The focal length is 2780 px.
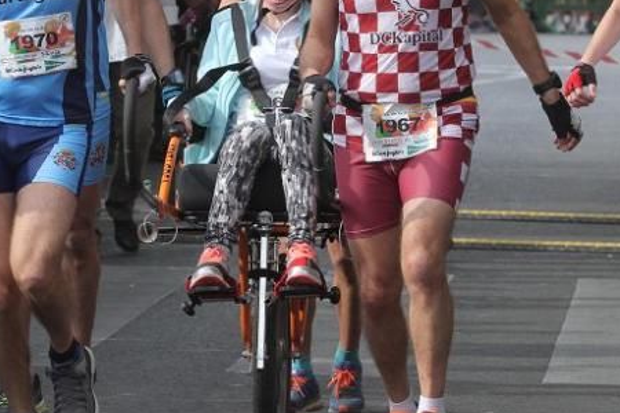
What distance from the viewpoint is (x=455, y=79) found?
850 cm

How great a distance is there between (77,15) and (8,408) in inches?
50.5

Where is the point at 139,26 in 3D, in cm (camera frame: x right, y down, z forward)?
(-53, -56, 870)

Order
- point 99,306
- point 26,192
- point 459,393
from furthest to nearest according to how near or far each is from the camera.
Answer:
point 99,306, point 459,393, point 26,192

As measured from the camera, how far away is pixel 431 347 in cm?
835

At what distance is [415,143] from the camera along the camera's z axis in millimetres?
8409

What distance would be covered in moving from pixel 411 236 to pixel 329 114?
0.47 meters

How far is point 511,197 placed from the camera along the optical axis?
651 inches

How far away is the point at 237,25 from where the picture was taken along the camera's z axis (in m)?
9.57

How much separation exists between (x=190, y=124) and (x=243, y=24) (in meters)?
0.56

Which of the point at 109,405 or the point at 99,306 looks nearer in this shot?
the point at 109,405

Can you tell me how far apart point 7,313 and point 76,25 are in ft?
2.93

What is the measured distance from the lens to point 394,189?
8.52 metres

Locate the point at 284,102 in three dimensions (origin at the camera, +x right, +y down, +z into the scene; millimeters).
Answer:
(-81, -331, 8845)

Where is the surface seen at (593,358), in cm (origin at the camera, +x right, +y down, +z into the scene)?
(110, 59, 1087)

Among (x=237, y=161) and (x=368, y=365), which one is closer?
(x=237, y=161)

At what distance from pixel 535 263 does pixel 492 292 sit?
40.5 inches

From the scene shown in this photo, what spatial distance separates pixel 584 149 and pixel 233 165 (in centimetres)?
1053

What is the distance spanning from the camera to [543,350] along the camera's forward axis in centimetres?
1111

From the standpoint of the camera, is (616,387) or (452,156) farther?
(616,387)

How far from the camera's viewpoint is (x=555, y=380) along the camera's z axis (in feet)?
33.9

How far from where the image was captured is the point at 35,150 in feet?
27.3

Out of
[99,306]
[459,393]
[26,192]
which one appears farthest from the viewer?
[99,306]
